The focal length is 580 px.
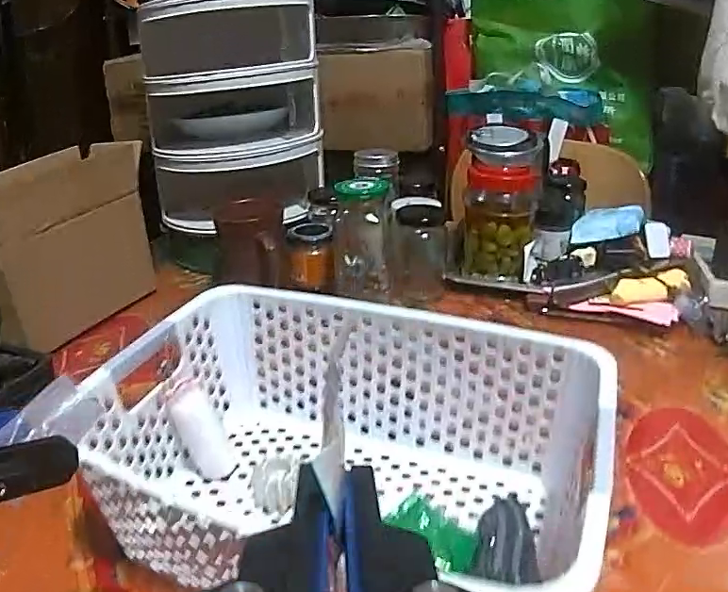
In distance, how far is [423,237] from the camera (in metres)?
0.66

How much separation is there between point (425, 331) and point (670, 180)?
95.4cm

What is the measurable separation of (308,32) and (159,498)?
642 millimetres

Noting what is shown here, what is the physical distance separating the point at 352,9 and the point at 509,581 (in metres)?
1.01

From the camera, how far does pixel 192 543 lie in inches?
10.54

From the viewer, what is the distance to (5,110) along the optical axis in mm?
934

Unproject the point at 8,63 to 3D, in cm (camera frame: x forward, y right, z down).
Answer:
(91.0, -68.3, -46.7)

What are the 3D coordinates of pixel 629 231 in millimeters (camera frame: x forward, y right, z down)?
(674, 334, -84)

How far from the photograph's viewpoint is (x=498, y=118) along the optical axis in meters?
1.11

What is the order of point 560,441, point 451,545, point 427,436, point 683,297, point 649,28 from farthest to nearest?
point 649,28
point 683,297
point 427,436
point 560,441
point 451,545

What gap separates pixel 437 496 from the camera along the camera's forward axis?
1.299 ft

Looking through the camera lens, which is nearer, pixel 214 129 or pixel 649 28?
pixel 214 129

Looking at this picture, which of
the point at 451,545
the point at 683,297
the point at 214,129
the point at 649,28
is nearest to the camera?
the point at 451,545

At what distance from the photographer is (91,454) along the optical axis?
0.27m

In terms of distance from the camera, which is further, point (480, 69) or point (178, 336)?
point (480, 69)

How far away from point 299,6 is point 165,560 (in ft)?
2.13

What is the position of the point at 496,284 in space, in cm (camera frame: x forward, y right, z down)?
(68.6, 15.9, -1.5)

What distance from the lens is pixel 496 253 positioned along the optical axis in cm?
69.5

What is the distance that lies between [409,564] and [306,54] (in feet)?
2.39

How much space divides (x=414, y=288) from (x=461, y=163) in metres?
0.53

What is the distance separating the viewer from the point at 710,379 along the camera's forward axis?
52.8 cm

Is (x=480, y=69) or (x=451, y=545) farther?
(x=480, y=69)

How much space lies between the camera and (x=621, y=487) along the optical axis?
40.7cm
